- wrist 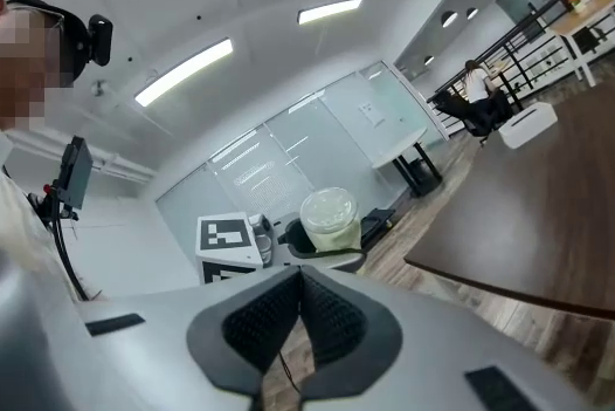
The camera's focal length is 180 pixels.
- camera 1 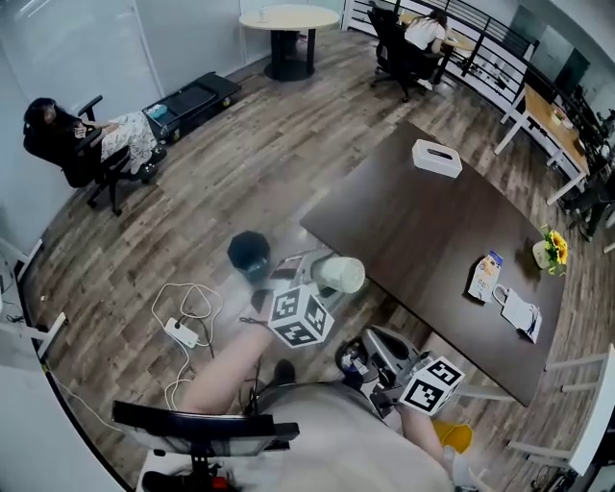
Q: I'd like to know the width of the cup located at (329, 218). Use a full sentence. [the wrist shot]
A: A gripper closing on the cup located at (329, 218) needs an opening of about 2.5 in.
